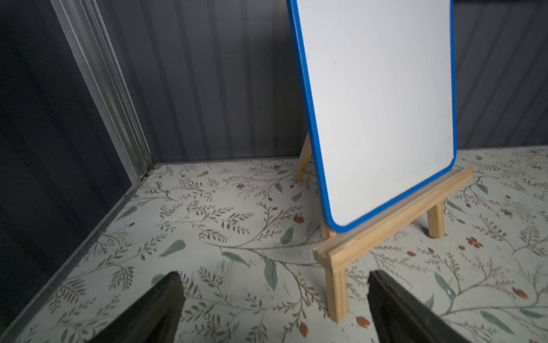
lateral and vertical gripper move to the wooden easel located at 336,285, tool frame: 0.056 metres to the right and 0.074 metres down.
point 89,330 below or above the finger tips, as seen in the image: Below.
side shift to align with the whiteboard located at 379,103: 0.099 metres to the right.
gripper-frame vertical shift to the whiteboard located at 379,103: 0.060 metres up.
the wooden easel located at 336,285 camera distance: 0.171 metres.
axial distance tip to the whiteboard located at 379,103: 0.123 metres.
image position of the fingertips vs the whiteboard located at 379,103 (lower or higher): Lower.
